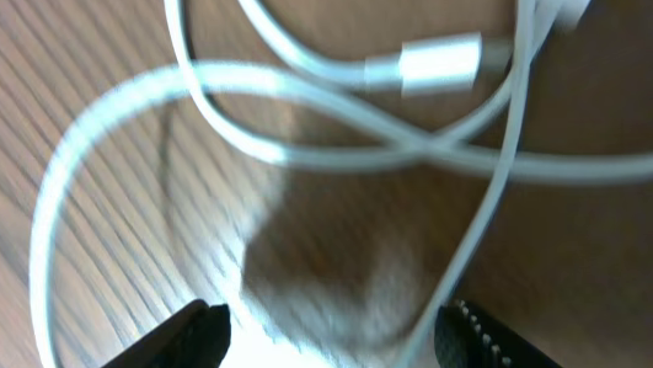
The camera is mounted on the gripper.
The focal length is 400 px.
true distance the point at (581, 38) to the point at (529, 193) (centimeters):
4
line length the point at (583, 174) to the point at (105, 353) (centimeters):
15
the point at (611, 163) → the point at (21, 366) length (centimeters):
19
